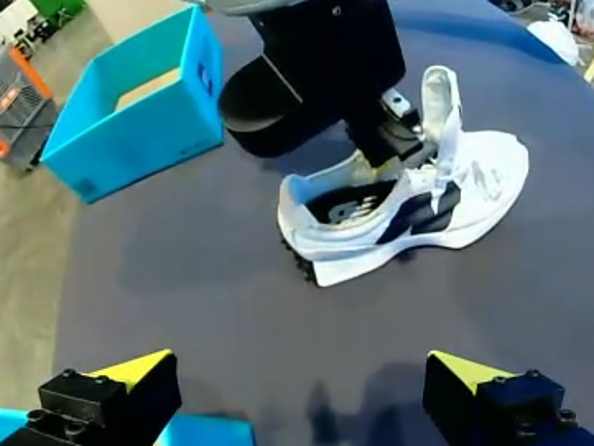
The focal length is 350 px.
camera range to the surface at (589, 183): 0.33 m.
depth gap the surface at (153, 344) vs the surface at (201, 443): 0.17 m.
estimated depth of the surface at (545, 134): 0.39 m.
